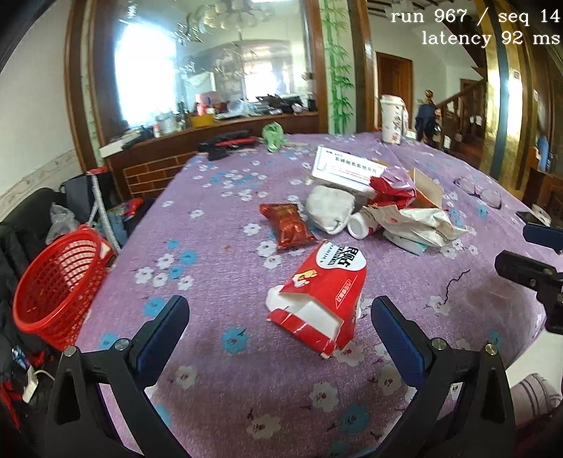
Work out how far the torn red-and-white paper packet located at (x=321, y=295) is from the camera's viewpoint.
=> Roughly 15.1 cm
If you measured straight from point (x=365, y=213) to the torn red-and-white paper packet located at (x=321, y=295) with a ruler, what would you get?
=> Roughly 13.1 cm
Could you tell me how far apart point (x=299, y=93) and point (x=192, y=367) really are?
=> Roughly 113.6 cm
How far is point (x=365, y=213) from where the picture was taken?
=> Roughly 23.9 cm
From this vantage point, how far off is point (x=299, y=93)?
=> Roughly 91.5 cm
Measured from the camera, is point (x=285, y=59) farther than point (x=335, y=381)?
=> Yes
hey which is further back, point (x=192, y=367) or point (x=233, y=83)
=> Point (x=233, y=83)
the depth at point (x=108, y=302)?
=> Roughly 18.1 cm
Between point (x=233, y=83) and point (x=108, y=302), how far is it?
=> Roughly 113.1 cm
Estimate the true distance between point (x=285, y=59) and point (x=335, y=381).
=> Roughly 125.3 cm
